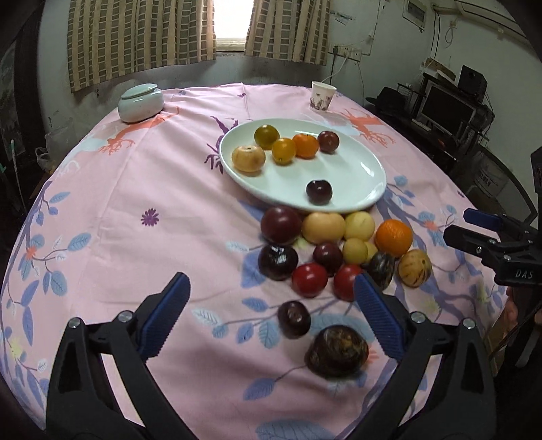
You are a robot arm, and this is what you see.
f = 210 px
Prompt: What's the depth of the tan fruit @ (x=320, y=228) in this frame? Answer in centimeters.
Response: The tan fruit @ (x=320, y=228) sits about 20.0 cm away.

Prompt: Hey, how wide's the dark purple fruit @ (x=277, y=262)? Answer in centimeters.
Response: Something like 3.5 cm.

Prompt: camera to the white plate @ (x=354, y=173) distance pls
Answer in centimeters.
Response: The white plate @ (x=354, y=173) sits about 32.3 cm away.

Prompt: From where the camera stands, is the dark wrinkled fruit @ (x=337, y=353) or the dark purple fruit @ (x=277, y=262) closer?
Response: That would be the dark wrinkled fruit.

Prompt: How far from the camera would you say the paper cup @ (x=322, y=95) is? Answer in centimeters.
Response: The paper cup @ (x=322, y=95) sits about 49.3 cm away.

